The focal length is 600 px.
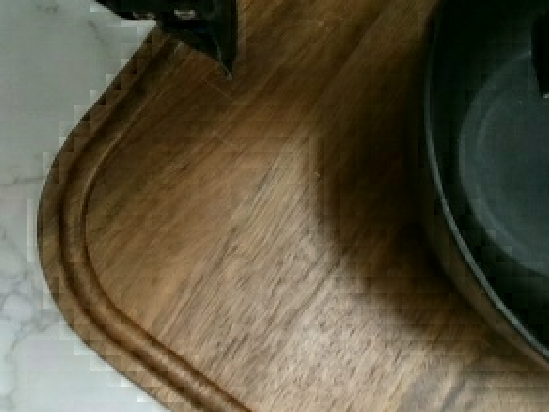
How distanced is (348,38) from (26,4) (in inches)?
5.00

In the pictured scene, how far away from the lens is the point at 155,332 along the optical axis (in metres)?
0.210

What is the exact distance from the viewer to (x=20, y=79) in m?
0.230

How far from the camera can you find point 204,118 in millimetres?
222

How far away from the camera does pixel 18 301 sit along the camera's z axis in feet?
0.722

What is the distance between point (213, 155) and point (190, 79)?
30 mm

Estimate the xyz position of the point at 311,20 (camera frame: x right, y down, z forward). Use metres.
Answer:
(0.014, -0.072, 0.233)

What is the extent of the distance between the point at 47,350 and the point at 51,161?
0.070 metres

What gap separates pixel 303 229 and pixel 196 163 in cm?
4.6

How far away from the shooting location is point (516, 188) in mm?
231

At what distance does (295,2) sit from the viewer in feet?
0.764

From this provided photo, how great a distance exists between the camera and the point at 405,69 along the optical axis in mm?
236

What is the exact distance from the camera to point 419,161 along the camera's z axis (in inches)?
6.72

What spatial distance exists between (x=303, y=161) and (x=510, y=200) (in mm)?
80

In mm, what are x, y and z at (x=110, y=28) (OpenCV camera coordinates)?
(-65, -70, 237)

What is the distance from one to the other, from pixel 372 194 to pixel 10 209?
13.5cm

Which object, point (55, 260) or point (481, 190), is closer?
point (55, 260)

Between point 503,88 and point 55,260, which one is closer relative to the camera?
point 55,260

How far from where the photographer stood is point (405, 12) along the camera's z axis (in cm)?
23.9

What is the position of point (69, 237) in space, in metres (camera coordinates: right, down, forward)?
(-0.072, 0.011, 0.210)
